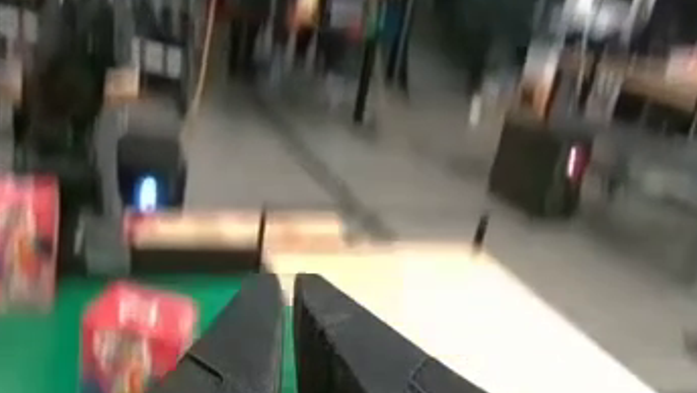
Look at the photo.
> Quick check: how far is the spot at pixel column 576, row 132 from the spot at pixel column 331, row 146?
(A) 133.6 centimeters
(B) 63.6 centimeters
(A) 133.6 centimeters
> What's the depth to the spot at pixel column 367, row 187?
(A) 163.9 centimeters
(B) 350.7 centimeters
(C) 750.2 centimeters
(B) 350.7 centimeters
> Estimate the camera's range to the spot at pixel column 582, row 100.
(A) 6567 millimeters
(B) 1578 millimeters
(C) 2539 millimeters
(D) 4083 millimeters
(D) 4083 millimeters
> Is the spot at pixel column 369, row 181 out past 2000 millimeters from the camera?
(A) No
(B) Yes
(B) Yes
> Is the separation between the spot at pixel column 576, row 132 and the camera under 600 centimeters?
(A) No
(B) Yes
(B) Yes
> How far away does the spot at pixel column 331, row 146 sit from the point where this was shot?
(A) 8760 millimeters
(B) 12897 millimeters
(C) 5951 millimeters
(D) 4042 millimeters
(D) 4042 millimeters
